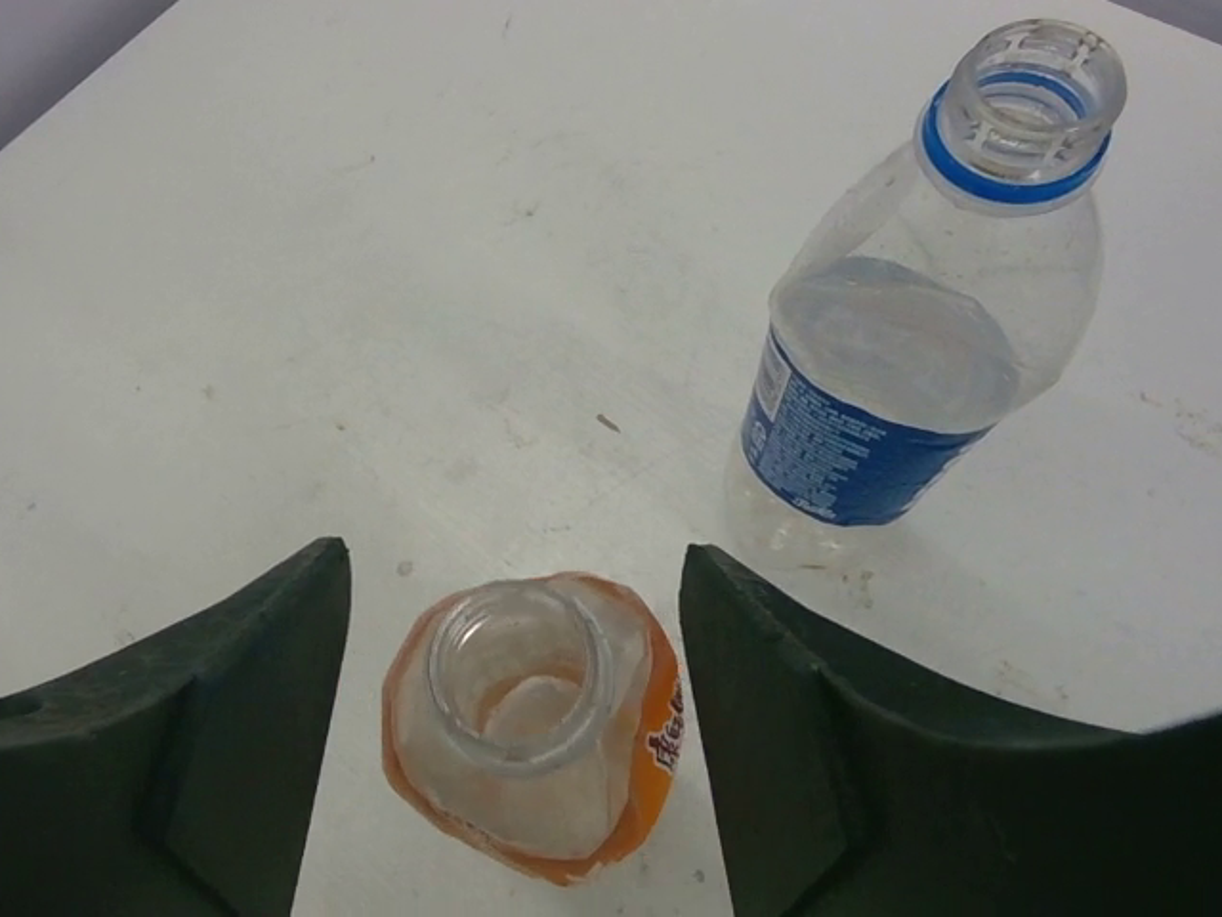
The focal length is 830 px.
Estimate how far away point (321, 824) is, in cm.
32.2
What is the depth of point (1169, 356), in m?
0.357
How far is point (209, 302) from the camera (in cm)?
42.3
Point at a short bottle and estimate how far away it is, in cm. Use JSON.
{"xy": [938, 287], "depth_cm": 17.2}
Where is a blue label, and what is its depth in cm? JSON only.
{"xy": [848, 467], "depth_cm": 24.0}
